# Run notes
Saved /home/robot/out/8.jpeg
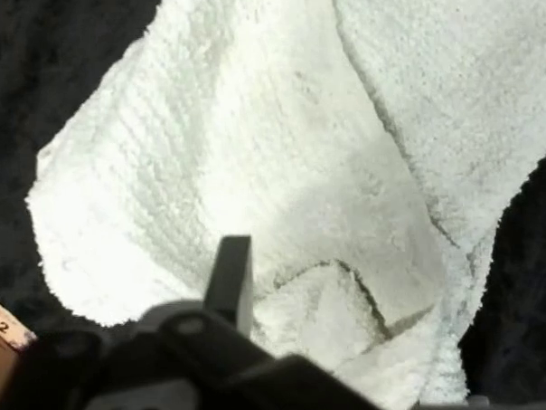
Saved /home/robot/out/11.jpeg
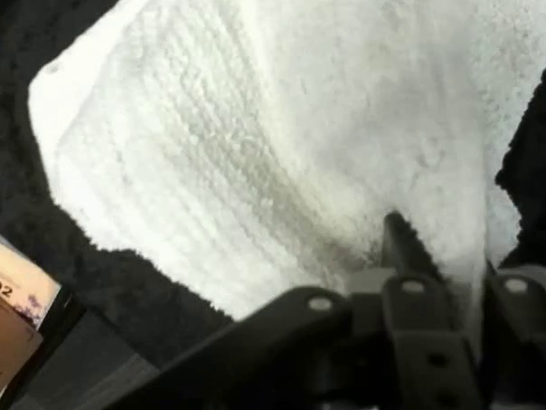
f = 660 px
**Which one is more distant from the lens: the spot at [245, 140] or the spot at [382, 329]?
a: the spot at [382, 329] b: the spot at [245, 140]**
b: the spot at [245, 140]

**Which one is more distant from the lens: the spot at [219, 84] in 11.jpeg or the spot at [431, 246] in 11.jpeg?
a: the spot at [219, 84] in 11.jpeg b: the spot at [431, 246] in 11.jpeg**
a: the spot at [219, 84] in 11.jpeg

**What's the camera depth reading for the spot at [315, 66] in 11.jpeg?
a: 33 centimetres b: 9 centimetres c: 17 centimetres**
c: 17 centimetres

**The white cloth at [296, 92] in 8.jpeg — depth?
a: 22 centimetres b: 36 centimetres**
a: 22 centimetres

